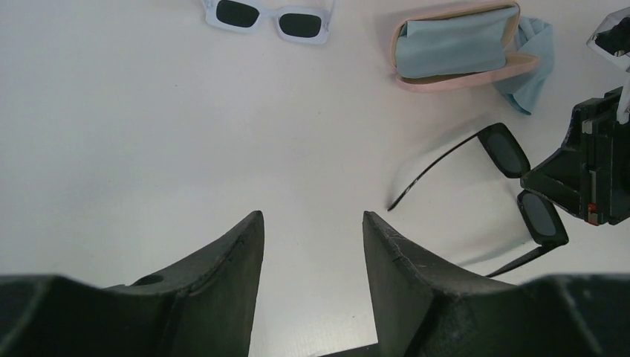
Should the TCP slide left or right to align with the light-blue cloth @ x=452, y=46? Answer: right
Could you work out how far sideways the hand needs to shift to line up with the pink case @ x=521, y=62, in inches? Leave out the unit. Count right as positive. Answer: 9.1
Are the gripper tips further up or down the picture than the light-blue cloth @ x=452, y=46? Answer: down
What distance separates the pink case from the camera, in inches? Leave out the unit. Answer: 13.9
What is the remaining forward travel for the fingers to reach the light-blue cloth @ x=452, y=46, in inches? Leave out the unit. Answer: 11.2
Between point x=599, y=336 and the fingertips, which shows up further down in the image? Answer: point x=599, y=336
